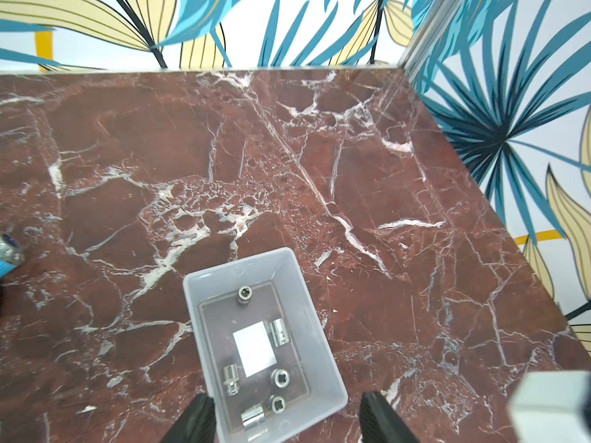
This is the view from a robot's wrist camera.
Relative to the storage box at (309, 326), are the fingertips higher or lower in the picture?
lower

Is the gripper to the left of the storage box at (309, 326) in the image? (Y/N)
Y

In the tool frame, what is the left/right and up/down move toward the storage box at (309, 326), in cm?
right by 2.3 / down by 10.5

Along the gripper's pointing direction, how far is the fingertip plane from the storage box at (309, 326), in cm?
15.2

